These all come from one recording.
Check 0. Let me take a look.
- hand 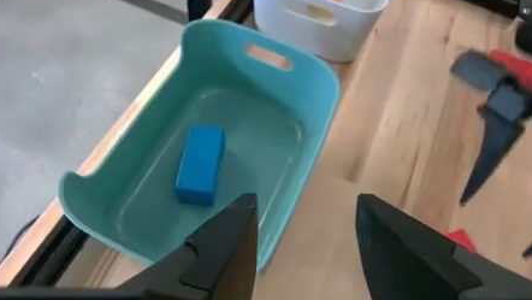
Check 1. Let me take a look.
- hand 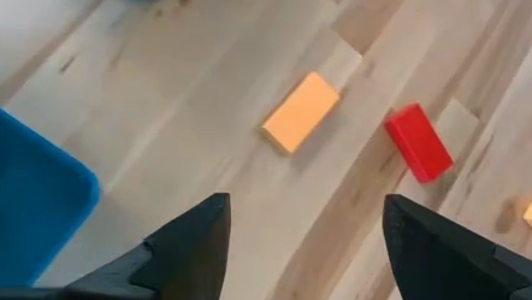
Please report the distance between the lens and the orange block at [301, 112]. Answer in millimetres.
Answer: 290
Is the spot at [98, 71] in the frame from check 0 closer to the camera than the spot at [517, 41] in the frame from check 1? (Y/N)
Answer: N
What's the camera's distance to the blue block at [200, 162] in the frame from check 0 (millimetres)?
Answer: 315
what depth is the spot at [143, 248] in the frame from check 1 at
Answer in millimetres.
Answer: 73
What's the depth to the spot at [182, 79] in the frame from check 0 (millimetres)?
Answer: 352
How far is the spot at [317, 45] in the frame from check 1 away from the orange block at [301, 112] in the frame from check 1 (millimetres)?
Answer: 63
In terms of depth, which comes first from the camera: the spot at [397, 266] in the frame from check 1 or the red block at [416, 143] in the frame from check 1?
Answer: spot at [397, 266] in the frame from check 1
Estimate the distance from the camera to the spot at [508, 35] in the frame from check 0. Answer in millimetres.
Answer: 480
